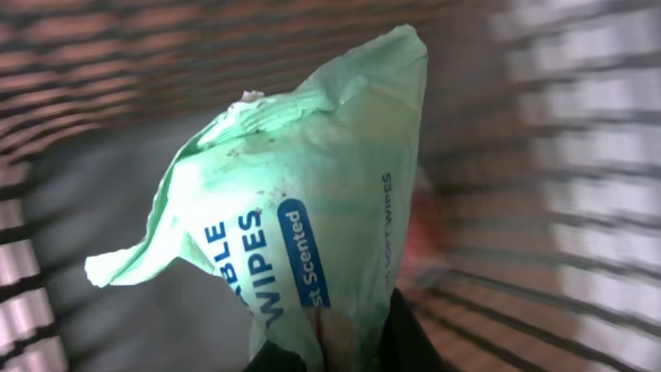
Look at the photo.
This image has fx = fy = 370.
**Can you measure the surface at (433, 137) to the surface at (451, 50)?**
4.0 in

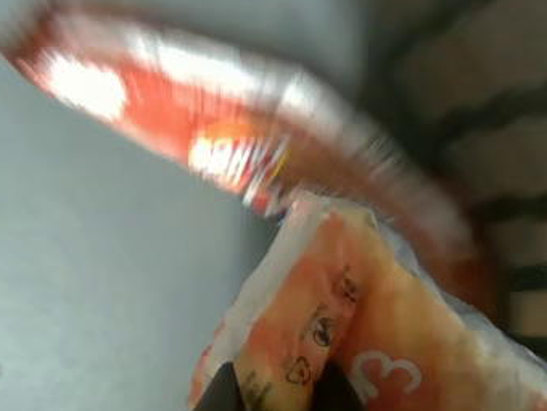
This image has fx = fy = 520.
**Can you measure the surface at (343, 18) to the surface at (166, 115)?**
3.3 in

